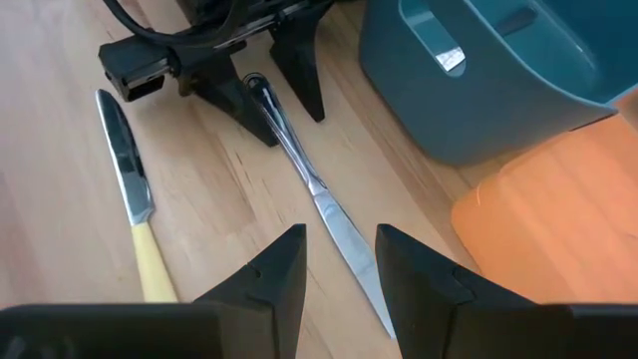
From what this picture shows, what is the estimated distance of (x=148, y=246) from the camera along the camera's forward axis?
200mm

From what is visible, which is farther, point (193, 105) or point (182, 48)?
point (193, 105)

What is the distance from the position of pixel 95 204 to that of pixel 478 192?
0.819ft

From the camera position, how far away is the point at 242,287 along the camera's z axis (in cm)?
6.3

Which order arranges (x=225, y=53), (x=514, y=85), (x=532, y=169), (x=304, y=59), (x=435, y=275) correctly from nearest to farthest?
(x=435, y=275), (x=514, y=85), (x=225, y=53), (x=304, y=59), (x=532, y=169)

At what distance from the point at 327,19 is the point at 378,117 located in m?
0.11

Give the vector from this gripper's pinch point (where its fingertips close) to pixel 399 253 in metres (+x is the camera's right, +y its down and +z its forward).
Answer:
(0.011, 0.001, -0.024)

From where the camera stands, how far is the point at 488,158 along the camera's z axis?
22.7 cm

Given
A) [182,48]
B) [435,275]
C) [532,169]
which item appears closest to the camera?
[435,275]

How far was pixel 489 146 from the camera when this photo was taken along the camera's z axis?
0.20 meters

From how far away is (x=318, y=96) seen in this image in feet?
0.81

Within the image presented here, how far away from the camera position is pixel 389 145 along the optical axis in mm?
260

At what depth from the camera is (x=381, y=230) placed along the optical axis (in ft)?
0.34

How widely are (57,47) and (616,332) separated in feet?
1.07

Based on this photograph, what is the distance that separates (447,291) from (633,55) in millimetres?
384

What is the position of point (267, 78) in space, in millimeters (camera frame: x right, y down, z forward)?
(-39, -83, 261)

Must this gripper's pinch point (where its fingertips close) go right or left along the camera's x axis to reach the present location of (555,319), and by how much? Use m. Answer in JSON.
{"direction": "right", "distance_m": 0.019}

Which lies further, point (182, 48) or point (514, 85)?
point (182, 48)

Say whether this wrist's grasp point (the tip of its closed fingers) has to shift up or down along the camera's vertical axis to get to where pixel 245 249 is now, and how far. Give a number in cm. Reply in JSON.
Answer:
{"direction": "down", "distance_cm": 2.7}

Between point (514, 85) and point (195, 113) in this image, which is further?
point (195, 113)

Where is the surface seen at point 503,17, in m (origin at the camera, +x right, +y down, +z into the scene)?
(0.196, -0.170, 0.334)

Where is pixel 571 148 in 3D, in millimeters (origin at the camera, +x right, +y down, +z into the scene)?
(236, -30, 295)

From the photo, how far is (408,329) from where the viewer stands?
8.2 centimetres

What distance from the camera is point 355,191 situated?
241 millimetres

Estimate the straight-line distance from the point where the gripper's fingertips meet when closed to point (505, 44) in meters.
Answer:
0.12

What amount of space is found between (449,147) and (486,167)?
7.3 centimetres

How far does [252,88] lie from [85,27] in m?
0.14
